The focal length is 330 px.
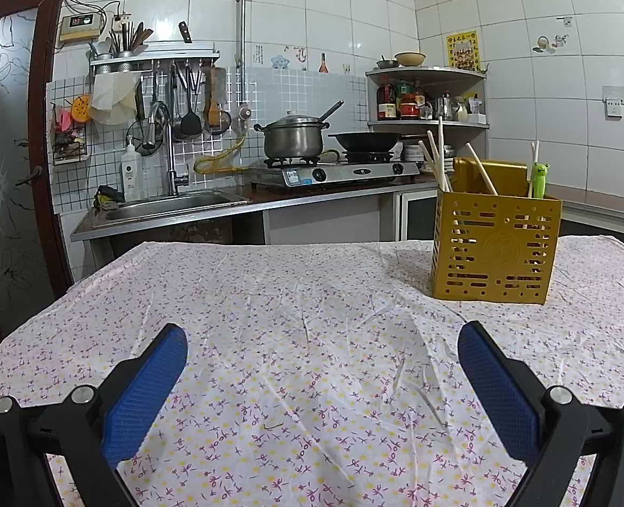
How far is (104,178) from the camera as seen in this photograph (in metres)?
1.22

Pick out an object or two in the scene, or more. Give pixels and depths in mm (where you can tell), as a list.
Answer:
- sink (165,206)
- door (1,151)
- yellow slotted utensil holder (496,248): 340 mm
- pot (293,136): 1231 mm
- floral tablecloth (311,375): 258 mm

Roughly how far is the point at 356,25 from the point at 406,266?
6.071ft

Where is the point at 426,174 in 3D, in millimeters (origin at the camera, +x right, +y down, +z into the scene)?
(678, -464, 1820)

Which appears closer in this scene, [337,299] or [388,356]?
[388,356]

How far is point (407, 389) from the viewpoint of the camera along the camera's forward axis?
9.26 inches

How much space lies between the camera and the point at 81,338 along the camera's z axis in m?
0.29

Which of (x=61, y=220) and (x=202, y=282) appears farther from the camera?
(x=61, y=220)

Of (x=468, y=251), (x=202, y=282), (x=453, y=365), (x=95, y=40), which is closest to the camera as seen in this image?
(x=453, y=365)

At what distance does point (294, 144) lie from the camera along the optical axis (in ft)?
4.08

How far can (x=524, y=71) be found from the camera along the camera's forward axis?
137.9 cm

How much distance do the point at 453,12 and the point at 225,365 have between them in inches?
94.52

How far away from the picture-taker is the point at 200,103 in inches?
51.62

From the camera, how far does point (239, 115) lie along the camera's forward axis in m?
1.42

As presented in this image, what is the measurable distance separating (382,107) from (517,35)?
995mm

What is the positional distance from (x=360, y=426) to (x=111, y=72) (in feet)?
4.62

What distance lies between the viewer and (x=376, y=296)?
0.39m

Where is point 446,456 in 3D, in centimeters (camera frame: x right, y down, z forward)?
(8.4, 13.2, 16.9)
